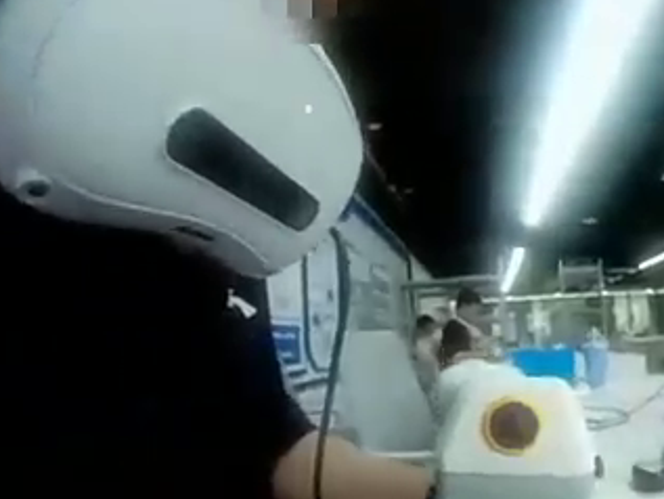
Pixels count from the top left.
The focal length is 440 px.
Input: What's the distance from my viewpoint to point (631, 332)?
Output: approx. 13.8 ft
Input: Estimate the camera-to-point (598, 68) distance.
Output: approx. 7.3 ft
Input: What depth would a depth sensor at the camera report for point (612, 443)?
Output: approx. 1.9 ft
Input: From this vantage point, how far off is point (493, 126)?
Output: approx. 10.7 ft
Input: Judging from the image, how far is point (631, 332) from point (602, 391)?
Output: approx. 13.3 ft
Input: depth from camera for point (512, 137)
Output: approx. 11.0 ft
